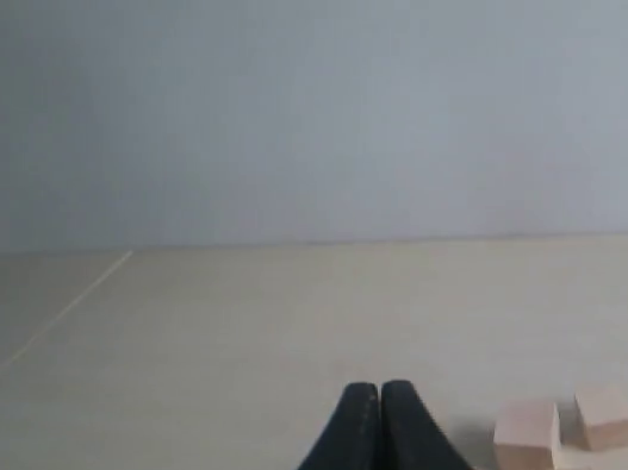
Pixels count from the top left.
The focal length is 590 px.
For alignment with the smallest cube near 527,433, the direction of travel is right.
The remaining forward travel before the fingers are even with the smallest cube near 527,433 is 31.8cm.
